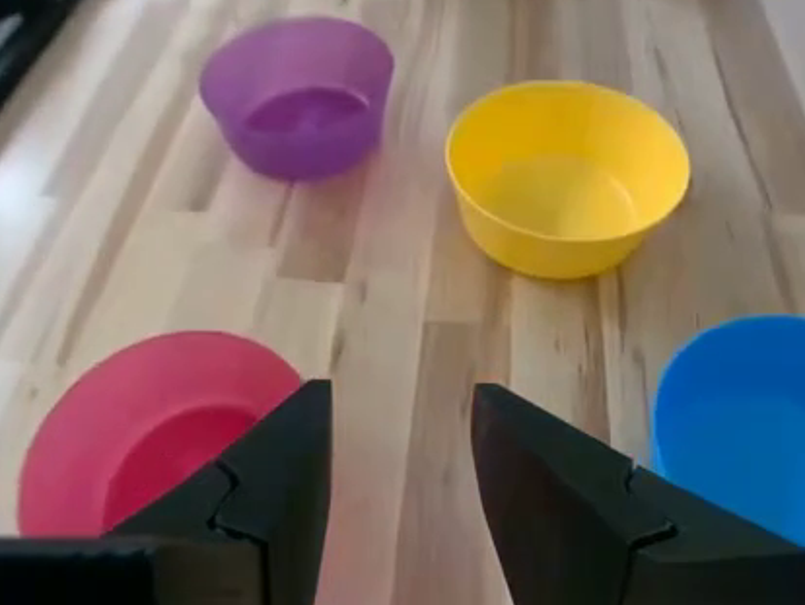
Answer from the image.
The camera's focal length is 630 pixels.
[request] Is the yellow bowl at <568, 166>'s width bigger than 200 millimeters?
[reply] No.
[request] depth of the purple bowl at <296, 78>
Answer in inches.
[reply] About 17 inches.
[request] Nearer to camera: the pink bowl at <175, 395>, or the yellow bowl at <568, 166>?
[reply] The pink bowl.
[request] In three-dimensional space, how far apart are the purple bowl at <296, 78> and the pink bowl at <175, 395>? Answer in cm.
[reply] About 25 centimeters.
